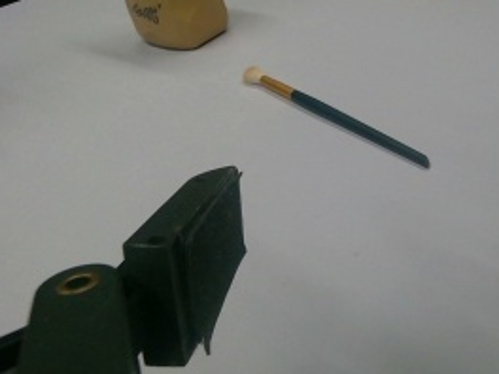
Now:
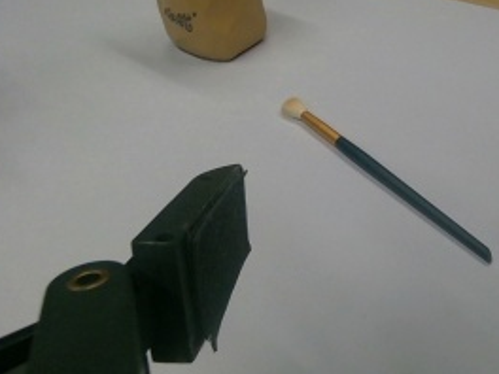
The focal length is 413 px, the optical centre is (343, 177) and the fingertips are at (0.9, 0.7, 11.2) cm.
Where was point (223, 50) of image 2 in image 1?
[189, 38]
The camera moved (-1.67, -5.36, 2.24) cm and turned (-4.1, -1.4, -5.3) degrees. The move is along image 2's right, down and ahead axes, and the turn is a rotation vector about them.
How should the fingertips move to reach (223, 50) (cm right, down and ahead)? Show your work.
Same point in image 1: (189, 38)
Lens distortion: small
Without the rotation = (189, 38) rotated by (4.1, 1.4, 5.3) degrees = (211, -8)
Parallax in y = -8 - 50 = -58 px
Pixels from centre = -8 - 177 = -185 px
Depth = (focal length * move down - pixels from centre * move ahead) / parallax = (413 * (-5.36) - (-185) * 2.24) / (-58) = (-2213.68 - (-414.4)) / (-58) = -1799.28 / (-58) = 31.0 cm
Right of the camera = (x - centre x) * depth / focal length = (223 - 343) * 31.0 / 413 = -9.0 cm
Down from the camera = (y - centre y) * depth / focal length = (50 - 177) * 31.0 / 413 = -9.5 cm
From the fingertips = (right, down, depth) - fingertips = (-9.0, -9.5, 31.0) - (0.9, 0.7, 11.2) = (-9.9, -10.2, 19.8) cm
Between the fingers? no
